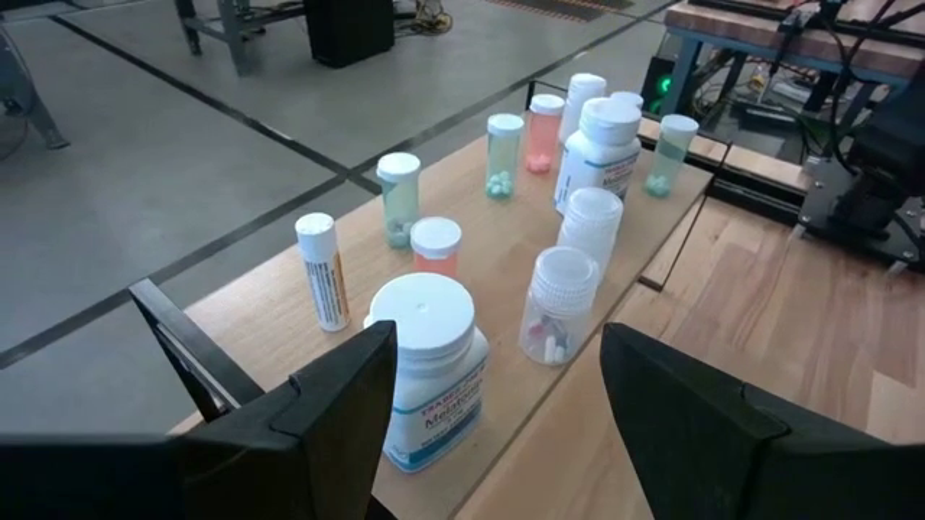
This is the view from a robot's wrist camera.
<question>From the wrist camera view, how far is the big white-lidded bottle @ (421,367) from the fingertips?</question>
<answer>Something like 6.6cm.</answer>
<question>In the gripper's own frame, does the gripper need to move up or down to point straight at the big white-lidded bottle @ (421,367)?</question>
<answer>Shift down.</answer>
